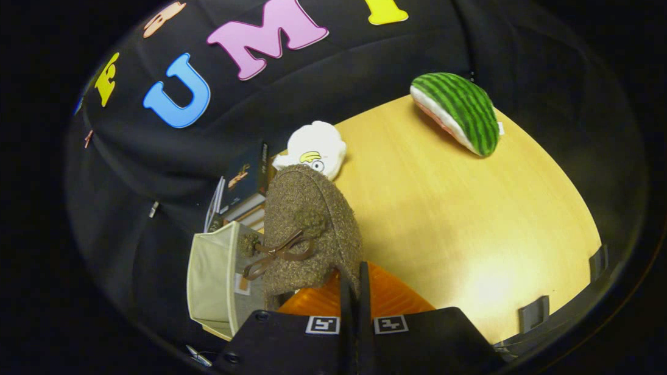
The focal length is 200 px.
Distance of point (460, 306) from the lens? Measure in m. 0.206
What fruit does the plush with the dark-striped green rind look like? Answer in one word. Watermelon
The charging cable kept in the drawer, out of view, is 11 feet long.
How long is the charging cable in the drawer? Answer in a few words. 11 feet
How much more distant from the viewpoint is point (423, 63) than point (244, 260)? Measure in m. 0.311
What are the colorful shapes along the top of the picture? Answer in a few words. Letters of the alphabet
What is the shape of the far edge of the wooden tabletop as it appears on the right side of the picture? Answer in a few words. Curved, like an arc
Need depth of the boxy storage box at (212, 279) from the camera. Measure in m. 0.384
